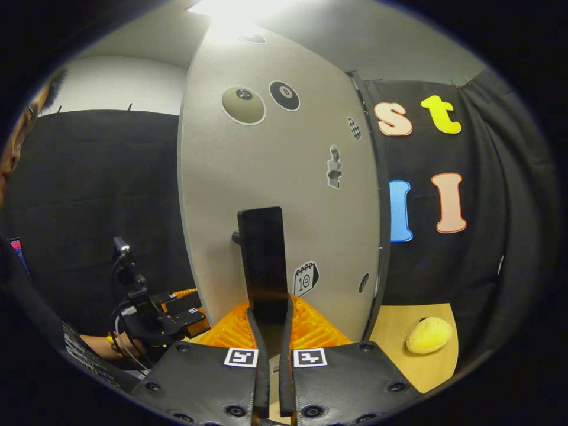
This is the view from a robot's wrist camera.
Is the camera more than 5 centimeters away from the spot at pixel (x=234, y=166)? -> yes
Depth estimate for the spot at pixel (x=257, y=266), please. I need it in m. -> ~0.107 meters
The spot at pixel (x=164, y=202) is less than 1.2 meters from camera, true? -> yes
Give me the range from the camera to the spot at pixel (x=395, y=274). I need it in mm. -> ~722 millimeters
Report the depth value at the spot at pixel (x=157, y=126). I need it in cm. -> ~85.3 centimeters
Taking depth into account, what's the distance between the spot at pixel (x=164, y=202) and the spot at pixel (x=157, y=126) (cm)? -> ~54.3 centimeters
